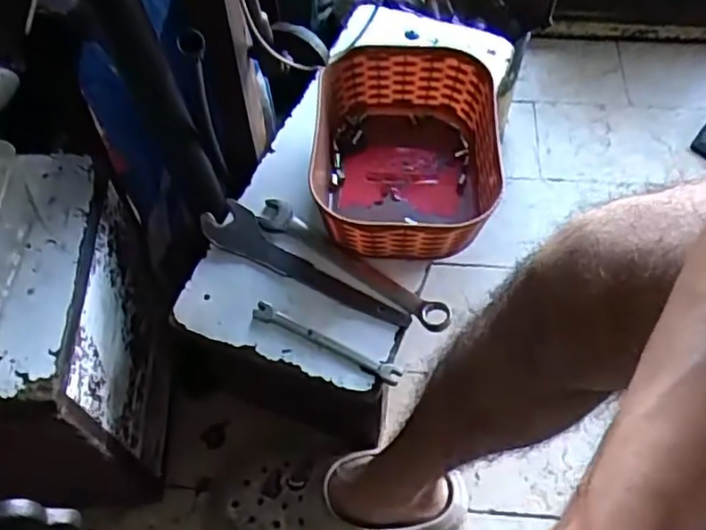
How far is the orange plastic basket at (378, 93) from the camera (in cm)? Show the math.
Edge pixels: (405, 46), (405, 258)
True size across the line of sight ≈ 19.6 cm
Size in the image = 258 - 46 = 212 px
Focal length ≈ 650 px
Depth = focal length · true size / size in the image = 650 · 19.6 / 212 = 60.1 cm
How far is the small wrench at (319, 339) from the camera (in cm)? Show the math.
Edge pixels: (256, 307), (397, 377)
True size across the line of sight ≈ 13.1 cm
Size in the image = √((397 - 256)² + (377 - 307)²) = 157 px
Depth = focal length · true size / size in the image = 650 · 13.1 / 157 = 54.2 cm
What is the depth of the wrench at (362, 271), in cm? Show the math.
Edge pixels: (261, 210), (446, 329)
True size across the line of sight ≈ 19.6 cm
Size in the image = √((446 - 261)² + (329 - 210)²) = 220 px
Depth = focal length · true size / size in the image = 650 · 19.6 / 220 = 57.9 cm
